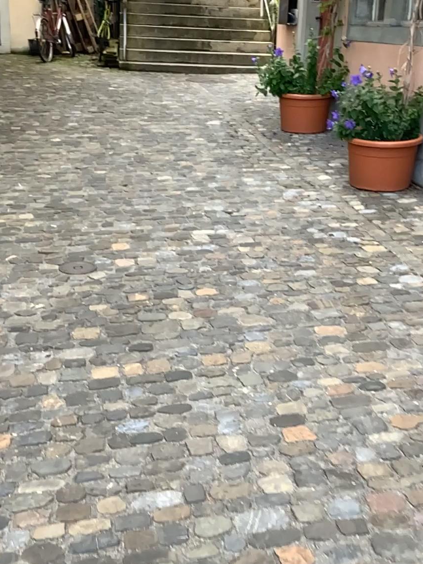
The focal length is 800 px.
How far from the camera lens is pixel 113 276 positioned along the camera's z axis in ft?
12.8

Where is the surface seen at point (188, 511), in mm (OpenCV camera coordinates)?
(-64, 651, 2285)

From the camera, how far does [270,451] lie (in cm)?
256

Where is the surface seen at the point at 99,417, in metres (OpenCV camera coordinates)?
(-0.38, 0.46, 2.74)

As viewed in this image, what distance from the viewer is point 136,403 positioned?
2.84m

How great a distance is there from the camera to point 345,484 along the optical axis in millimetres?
2399

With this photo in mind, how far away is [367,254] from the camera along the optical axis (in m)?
4.28

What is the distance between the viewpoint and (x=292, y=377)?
3.02 meters

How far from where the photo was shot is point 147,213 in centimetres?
487

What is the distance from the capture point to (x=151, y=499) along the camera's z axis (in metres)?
2.33

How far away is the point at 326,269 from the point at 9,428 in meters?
1.95

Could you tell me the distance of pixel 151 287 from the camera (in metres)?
3.80

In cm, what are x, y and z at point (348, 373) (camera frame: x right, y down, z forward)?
(53, 35, 304)
